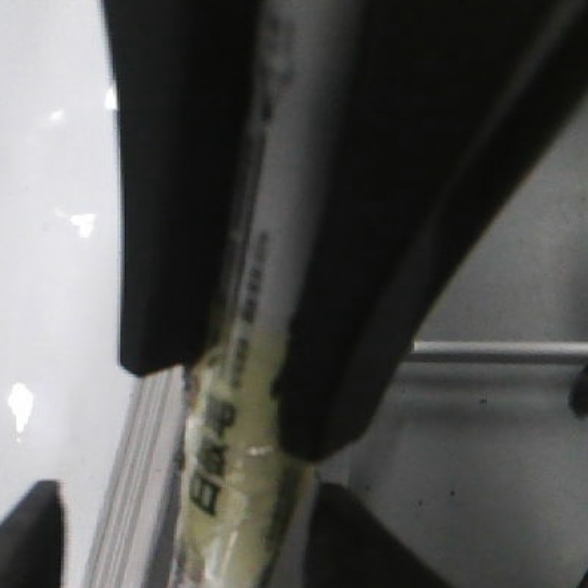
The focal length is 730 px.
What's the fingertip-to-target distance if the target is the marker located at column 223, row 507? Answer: roughly 0.019 m
